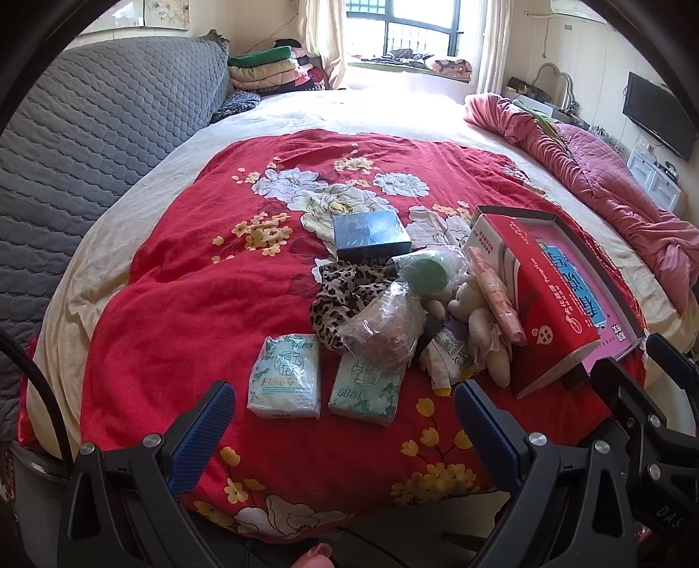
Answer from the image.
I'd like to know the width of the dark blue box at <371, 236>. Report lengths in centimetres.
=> That'd be about 7.4cm.
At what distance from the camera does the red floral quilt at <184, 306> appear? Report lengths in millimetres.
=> That's 266mm.
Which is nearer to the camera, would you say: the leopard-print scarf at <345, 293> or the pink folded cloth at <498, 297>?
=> Should be the pink folded cloth.
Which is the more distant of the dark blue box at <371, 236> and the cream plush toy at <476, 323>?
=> The dark blue box is the more distant one.
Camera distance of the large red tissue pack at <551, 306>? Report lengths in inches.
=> 7.2in, roughly.
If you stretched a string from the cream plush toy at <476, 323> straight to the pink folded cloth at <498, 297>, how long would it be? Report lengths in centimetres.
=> approx 2.9cm
